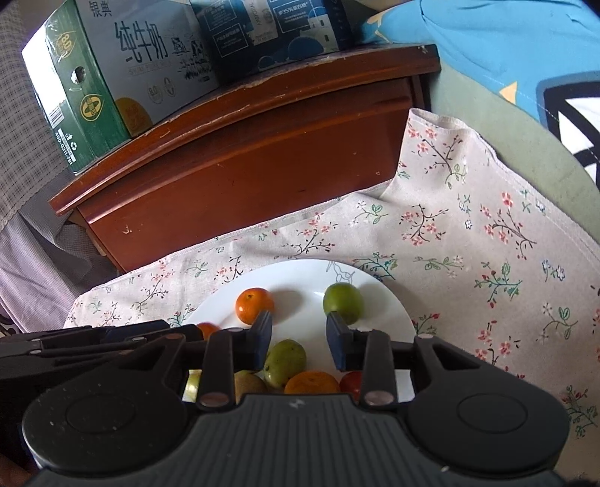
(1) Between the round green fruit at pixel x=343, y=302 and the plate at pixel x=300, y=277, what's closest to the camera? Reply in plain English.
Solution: The round green fruit is in front.
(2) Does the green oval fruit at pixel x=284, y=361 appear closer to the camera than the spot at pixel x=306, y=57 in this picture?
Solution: yep
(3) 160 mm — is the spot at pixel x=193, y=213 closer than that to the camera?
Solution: nope
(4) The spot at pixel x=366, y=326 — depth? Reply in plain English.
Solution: About 198 mm from the camera.
